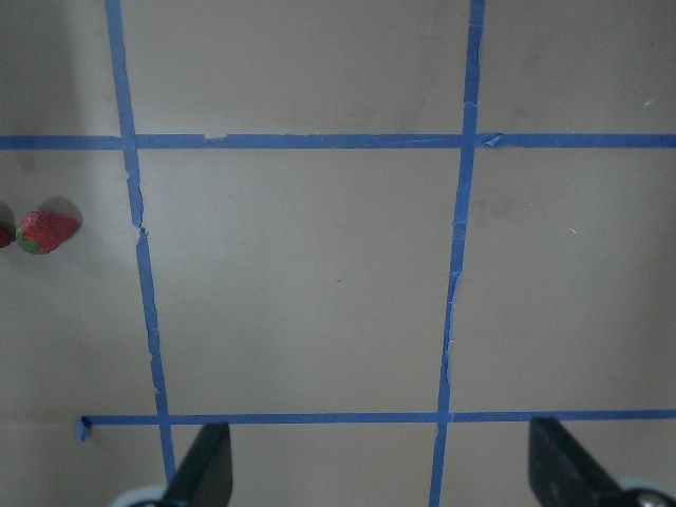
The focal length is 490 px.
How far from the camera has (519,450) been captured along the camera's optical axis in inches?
17.49

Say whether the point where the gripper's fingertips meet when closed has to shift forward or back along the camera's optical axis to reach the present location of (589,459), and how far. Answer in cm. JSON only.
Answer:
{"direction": "back", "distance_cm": 4.2}

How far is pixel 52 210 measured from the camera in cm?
36.5

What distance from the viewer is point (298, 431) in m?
0.433

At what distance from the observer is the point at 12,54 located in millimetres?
330

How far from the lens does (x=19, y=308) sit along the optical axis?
1.280 feet

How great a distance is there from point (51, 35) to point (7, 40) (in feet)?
0.098

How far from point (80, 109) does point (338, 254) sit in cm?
21.0

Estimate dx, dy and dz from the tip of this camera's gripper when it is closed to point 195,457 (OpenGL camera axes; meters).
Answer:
(-0.048, 0.007, 0.037)

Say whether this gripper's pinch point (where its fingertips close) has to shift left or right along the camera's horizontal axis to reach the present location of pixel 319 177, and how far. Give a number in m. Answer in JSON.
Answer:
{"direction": "left", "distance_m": 0.027}

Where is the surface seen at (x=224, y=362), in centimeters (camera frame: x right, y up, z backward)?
(-9.6, -9.0, -40.9)

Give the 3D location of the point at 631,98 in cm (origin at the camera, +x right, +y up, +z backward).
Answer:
(20.7, 11.1, -34.7)

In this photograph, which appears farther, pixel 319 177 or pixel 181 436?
pixel 181 436

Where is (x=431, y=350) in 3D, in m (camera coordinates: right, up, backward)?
(0.077, -0.079, -0.409)

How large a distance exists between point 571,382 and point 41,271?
1.459 ft

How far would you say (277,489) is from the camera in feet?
1.488

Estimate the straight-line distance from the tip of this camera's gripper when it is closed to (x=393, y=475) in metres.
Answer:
0.327

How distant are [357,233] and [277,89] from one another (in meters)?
0.119

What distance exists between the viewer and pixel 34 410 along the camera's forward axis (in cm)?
42.1

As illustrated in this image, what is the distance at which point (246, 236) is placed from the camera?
37.4 centimetres

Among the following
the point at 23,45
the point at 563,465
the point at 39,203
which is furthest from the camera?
the point at 39,203

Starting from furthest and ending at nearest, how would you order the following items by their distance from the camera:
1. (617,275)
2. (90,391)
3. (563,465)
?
(90,391)
(617,275)
(563,465)

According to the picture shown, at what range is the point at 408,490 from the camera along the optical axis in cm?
45.6

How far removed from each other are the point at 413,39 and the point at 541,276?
0.205 metres

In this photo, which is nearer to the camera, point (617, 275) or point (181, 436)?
point (617, 275)

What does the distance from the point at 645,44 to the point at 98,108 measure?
1.250 ft

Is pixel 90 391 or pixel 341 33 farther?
pixel 90 391
